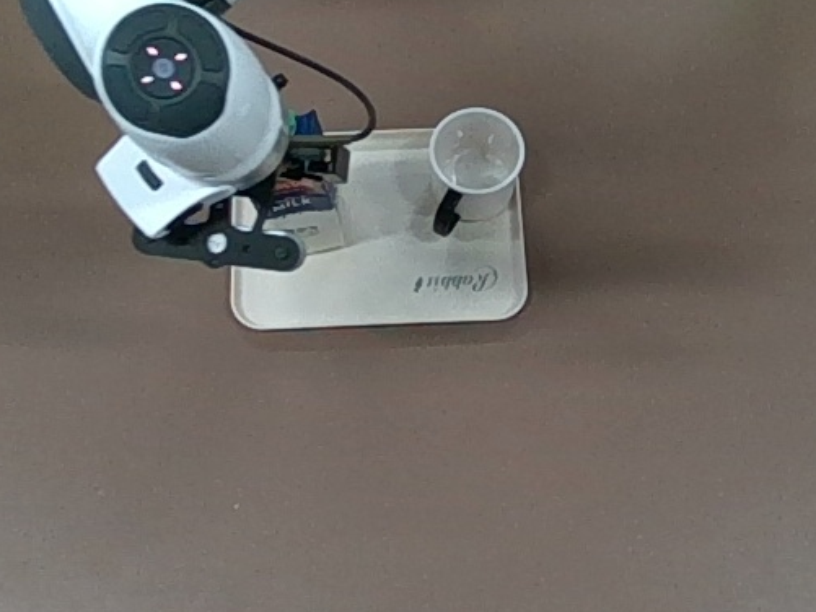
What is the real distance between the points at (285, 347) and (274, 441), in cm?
9.7
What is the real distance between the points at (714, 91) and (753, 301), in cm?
24.5
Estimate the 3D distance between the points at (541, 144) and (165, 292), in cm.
43.4
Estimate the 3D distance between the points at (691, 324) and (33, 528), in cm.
68.6
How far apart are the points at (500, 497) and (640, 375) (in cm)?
18.8
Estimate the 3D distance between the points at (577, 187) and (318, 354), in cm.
33.0
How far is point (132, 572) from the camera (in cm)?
102.7
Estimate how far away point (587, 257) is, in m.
1.122
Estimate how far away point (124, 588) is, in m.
1.022
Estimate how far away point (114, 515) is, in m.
1.046
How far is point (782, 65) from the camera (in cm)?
120.3
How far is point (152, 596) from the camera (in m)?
1.017
